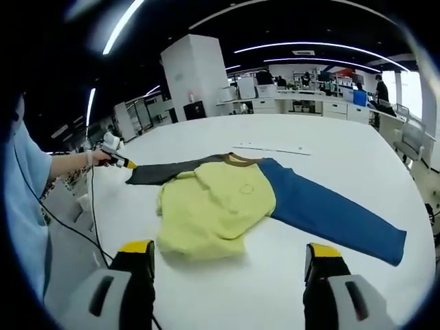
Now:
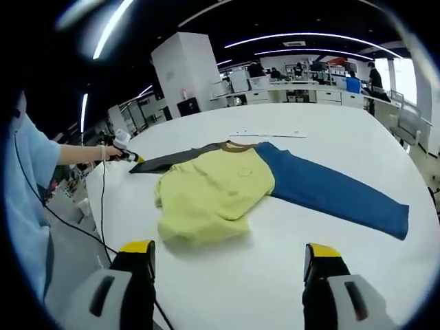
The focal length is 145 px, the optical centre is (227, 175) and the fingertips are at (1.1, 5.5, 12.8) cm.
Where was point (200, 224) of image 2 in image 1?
[197, 242]
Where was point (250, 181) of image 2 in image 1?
[251, 200]
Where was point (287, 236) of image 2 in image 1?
[286, 256]
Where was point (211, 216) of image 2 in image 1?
[209, 235]
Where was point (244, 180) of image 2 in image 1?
[245, 198]
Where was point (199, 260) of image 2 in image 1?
[195, 276]
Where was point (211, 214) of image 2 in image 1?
[209, 234]
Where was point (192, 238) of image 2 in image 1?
[189, 254]
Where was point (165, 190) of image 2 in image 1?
[166, 202]
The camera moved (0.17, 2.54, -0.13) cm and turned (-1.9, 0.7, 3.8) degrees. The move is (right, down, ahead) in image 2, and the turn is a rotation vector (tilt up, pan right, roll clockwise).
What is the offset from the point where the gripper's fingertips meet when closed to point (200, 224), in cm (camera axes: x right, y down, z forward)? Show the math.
Match in image 1: (197, 242)
Lens distortion: too large to triangulate
Estimated depth: about 19.1 cm
Right of the camera: about -3.8 cm
Down from the camera: about 6.9 cm
Offset = (right, down, depth) - fingertips = (-3.8, 6.9, 19.1) - (1.1, 5.5, 12.8) = (-4.9, 1.4, 6.3) cm
Would closing now pinch that exact spot? no
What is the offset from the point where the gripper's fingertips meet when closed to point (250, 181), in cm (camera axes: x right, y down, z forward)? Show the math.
Match in image 1: (251, 200)
Lens distortion: small
With the camera's turn undone = (251, 200) rotated by (1.9, -0.7, -3.8) degrees = (251, 193)
Parallax in y = 193 - 181 = 12 px
Pixels from centre = 193 - 175 = 18 px
Depth = (focal length * move down - pixels from centre * move ahead) / parallax = (145 * 2.54 - 18 * (-0.13)) / 12 = (368.3 - (-2.34)) / 12 = 370.64 / 12 = 30.9 cm
Right of the camera = (x - centre x) * depth / focal length = (250 - 227) * 30.9 / 145 = 4.9 cm
Down from the camera = (y - centre y) * depth / focal length = (181 - 175) * 30.9 / 145 = 1.3 cm
Offset = (right, down, depth) - fingertips = (4.9, 1.3, 30.9) - (1.1, 5.5, 12.8) = (3.8, -4.2, 18.1) cm
Would closing now pinch that exact spot? no
